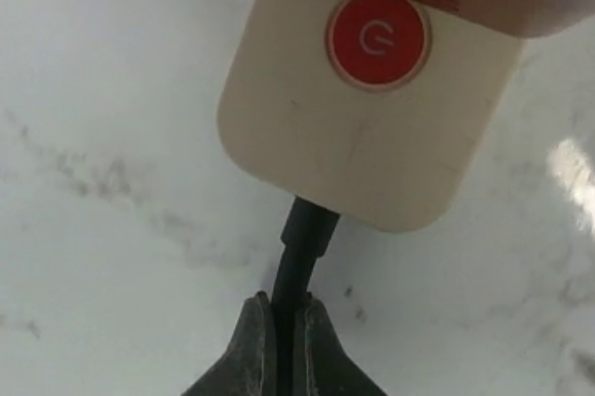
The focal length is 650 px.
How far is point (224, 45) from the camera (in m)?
0.144
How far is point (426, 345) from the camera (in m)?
0.149
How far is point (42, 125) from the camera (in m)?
0.157
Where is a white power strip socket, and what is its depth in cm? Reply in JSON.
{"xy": [360, 96], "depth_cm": 11.4}
